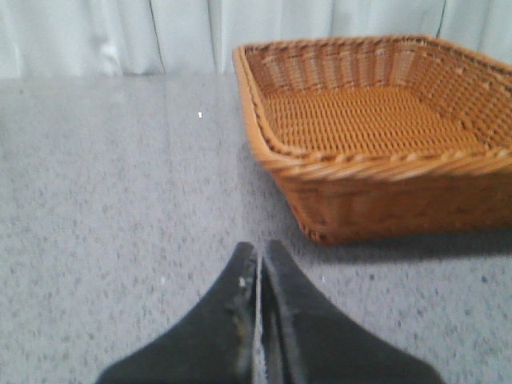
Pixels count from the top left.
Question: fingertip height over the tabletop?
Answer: 0.07 m.

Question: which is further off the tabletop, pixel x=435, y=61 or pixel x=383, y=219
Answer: Pixel x=435, y=61.

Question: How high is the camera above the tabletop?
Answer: 0.15 m.

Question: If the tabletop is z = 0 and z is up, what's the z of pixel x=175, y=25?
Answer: 0.07 m.

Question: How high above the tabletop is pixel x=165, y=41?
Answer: 0.05 m.

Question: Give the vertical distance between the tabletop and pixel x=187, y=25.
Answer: 0.07 m.

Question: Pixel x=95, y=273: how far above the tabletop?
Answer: 0.00 m.

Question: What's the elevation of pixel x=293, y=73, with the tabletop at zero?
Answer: 0.03 m.

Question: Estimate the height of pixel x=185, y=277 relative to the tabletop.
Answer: 0.00 m.

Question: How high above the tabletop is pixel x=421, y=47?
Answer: 0.06 m.

